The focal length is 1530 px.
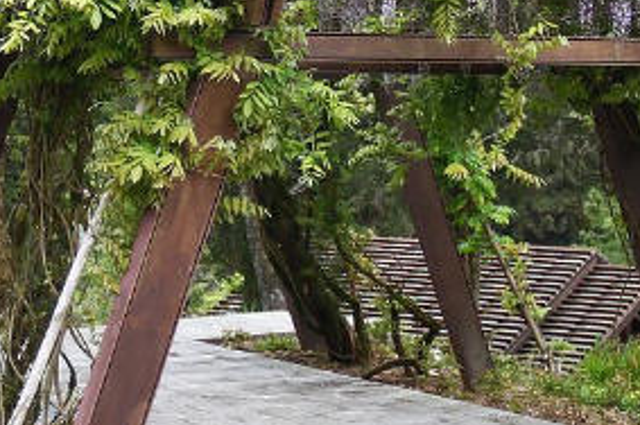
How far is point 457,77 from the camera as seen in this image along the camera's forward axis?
8.27 metres

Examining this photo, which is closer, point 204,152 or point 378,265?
point 204,152

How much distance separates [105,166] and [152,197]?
0.72 ft

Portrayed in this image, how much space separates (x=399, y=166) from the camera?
1027 cm

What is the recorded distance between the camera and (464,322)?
439 inches

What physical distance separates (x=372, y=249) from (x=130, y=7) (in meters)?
9.28

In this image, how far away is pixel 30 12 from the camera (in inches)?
232

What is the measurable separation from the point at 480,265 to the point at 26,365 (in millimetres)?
8064

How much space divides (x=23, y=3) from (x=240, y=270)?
49.4ft

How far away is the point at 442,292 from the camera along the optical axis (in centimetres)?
1114

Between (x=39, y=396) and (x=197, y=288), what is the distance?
1168 centimetres

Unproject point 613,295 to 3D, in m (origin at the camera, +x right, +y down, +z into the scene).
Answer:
(2.78, 0.78, 14.32)

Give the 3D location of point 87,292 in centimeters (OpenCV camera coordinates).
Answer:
(-98, 34, 650)

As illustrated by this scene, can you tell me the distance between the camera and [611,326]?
13.5m

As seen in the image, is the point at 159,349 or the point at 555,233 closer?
the point at 159,349

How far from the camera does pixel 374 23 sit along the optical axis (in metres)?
6.47

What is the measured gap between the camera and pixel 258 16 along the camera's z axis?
6.00 meters

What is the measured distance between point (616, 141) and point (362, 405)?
2932 millimetres

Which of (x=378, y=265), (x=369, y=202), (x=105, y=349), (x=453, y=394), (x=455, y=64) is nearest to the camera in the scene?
(x=105, y=349)

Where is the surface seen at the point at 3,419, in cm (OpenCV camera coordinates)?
(-146, 95, 711)

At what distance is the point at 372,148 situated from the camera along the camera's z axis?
10375mm

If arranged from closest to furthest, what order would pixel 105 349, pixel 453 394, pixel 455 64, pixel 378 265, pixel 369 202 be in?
1. pixel 105 349
2. pixel 455 64
3. pixel 453 394
4. pixel 378 265
5. pixel 369 202

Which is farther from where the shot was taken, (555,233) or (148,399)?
(555,233)
